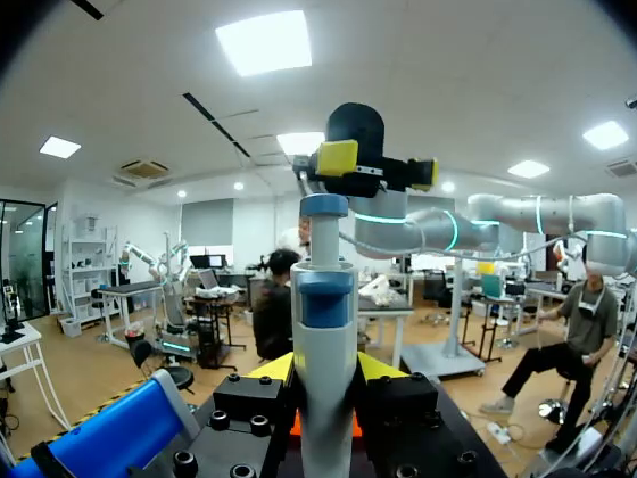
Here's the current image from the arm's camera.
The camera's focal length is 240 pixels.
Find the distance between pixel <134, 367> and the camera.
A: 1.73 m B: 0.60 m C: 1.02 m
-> A
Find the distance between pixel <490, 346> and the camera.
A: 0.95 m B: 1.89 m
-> B
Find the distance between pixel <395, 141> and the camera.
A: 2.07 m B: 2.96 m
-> B
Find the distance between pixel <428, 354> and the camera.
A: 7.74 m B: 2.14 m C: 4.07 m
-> B
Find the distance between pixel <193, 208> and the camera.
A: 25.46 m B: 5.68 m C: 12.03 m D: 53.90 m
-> B
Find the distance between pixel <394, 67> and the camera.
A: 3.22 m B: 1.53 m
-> B
